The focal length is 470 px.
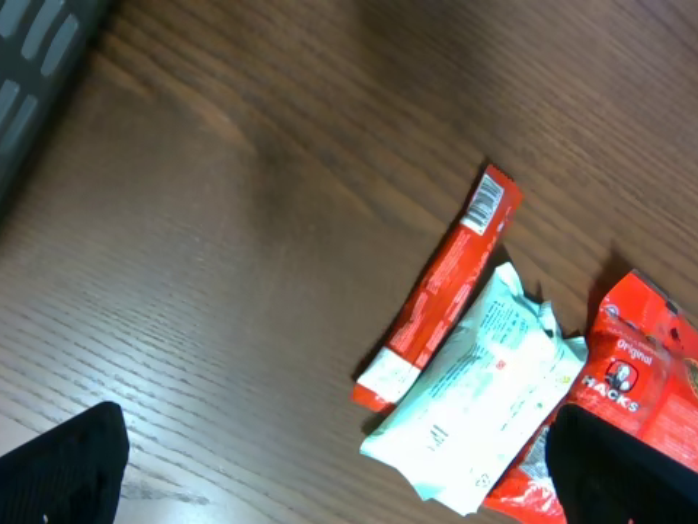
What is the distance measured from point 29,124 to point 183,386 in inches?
5.72

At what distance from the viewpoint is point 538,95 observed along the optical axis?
28.9 centimetres

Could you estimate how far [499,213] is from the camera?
0.274m

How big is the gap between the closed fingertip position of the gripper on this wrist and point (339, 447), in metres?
0.191

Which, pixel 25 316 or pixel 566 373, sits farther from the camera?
pixel 566 373

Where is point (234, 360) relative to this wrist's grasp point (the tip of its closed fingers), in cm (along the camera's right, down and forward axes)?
(-5.8, 2.0, 16.1)

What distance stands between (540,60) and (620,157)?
81mm

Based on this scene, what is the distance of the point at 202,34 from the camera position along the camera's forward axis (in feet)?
0.803

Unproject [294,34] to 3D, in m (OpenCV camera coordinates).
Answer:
(-0.030, -0.124, 0.255)

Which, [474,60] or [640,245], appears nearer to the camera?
[474,60]

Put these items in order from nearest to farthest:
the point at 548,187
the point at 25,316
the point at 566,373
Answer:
the point at 25,316, the point at 566,373, the point at 548,187

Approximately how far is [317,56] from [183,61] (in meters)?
0.071

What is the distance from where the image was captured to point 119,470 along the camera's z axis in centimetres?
9.3

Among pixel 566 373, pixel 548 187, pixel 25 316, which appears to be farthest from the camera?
pixel 548 187

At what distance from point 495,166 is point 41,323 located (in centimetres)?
26.4

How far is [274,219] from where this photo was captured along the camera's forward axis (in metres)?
0.257

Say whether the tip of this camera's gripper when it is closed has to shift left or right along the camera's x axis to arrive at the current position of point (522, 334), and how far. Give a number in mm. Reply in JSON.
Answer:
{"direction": "right", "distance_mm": 100}

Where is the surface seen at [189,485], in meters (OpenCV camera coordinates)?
(-0.087, 0.122, 0.254)

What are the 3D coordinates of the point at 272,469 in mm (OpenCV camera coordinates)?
(-43, 117, 263)

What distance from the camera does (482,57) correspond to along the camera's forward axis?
0.917ft

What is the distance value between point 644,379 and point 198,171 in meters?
0.277

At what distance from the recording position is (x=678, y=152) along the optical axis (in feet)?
1.025

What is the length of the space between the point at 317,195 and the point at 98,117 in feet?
0.392

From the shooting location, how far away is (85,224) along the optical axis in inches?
9.31

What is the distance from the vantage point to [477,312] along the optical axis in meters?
0.266

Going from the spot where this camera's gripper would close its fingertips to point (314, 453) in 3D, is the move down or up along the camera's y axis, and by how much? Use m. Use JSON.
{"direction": "down", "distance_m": 0.075}
